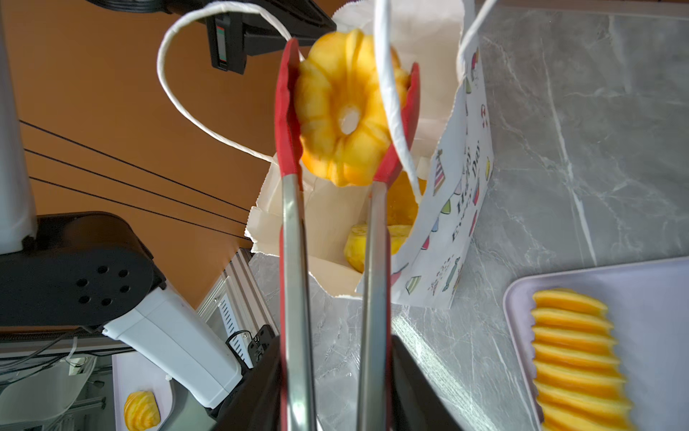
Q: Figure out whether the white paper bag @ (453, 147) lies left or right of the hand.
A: right
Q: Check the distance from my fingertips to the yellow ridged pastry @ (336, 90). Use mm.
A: 106
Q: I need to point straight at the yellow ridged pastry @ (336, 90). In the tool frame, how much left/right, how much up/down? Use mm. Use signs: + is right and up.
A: [-2, 84]
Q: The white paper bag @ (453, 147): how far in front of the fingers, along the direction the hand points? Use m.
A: 0.089
